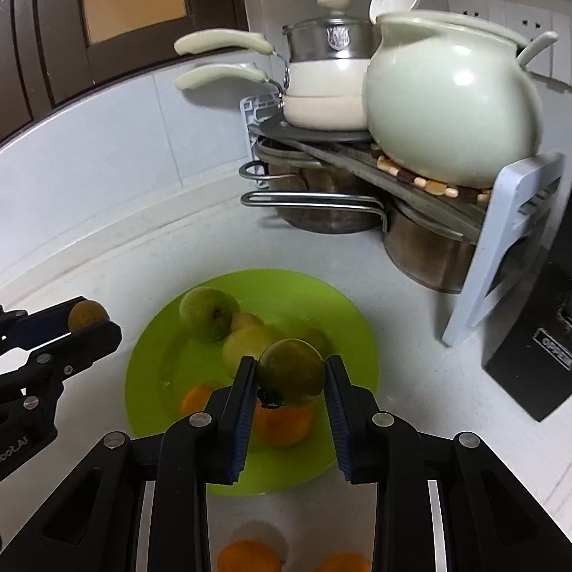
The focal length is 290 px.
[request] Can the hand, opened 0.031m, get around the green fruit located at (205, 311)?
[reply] No
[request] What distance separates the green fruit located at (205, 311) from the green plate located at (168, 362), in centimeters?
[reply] 6.4
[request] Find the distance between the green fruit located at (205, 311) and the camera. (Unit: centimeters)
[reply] 24.2
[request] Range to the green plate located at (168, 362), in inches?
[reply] 9.8
